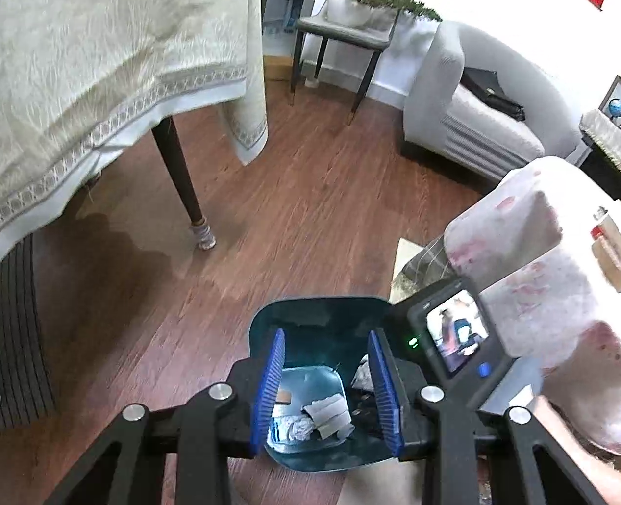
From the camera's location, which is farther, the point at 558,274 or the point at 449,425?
the point at 558,274

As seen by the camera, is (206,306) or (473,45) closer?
(206,306)

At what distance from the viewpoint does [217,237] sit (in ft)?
2.548

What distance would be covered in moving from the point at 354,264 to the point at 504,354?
63.4 cm

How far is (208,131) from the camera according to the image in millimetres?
1074

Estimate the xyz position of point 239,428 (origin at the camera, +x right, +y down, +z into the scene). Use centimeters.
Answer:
(-2.0, 4.8, 7.1)

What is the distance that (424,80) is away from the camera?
970mm

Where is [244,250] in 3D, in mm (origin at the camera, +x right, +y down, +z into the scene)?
(-171, -5, 768)

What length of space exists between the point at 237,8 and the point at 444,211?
3.223 ft

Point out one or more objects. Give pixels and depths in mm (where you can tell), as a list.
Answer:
- bin (319, 322): 455 mm
- small crumpled clear wrapper (295, 427)

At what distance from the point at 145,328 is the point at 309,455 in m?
0.435

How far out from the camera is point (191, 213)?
0.647 m

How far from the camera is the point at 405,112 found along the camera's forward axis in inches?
45.86

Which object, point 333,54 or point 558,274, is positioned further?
point 333,54

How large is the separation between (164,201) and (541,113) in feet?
5.050

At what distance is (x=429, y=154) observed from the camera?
4.254 feet

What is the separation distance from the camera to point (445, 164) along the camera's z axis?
4.154ft

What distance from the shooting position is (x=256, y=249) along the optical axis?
2.552 feet
